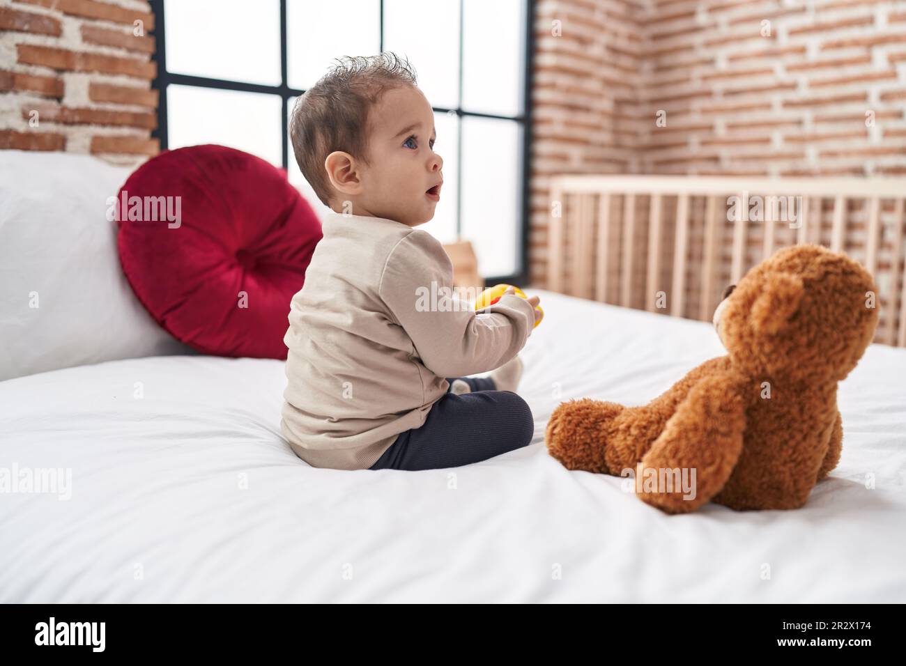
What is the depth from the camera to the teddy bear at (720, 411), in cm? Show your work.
Edges: (569, 470), (860, 264)
True span parallel to the image plane: about 37.5 cm
Apparent span = sqrt((860 - 569)^2 + (470 - 264)^2) = 357 px
Focal length: about 700 px
Depth = focal length * true span / apparent span = 700 * 37.5 / 357 = 73.5 cm
